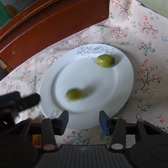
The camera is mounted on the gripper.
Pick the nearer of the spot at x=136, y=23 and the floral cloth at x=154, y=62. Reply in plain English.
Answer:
Between the spot at x=136, y=23 and the floral cloth at x=154, y=62, the one more in the foreground is the floral cloth at x=154, y=62.
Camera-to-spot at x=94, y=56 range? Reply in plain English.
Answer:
Looking through the camera, the spot at x=94, y=56 is about 0.264 metres away.
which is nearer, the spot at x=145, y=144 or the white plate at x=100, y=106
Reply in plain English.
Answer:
Of the two, the spot at x=145, y=144 and the white plate at x=100, y=106, the one nearest the camera is the spot at x=145, y=144.
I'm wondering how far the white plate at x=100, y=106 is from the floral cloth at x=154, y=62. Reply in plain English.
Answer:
The 3D distance between the floral cloth at x=154, y=62 and the white plate at x=100, y=106 comes to 0.140 metres.
